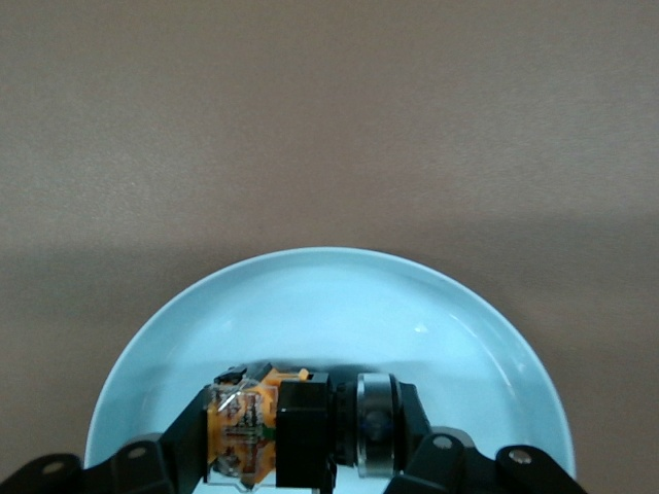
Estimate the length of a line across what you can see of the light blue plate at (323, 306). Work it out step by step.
True size ≈ 15.4 cm
Edges: (121, 355), (540, 363)
Size in pixels = √((540 − 121)² + (363 − 355)²) = 419 px
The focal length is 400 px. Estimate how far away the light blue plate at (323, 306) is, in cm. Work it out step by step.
Distance = focal length × true size ÷ size in pixels = 400 × 15.4 ÷ 419 = 14.7 cm
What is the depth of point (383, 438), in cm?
12.8
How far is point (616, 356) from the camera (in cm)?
16.5
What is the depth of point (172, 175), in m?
0.161
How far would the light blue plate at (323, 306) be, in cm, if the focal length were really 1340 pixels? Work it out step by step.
Distance = focal length × true size ÷ size in pixels = 1340 × 15.4 ÷ 419 = 49.3 cm
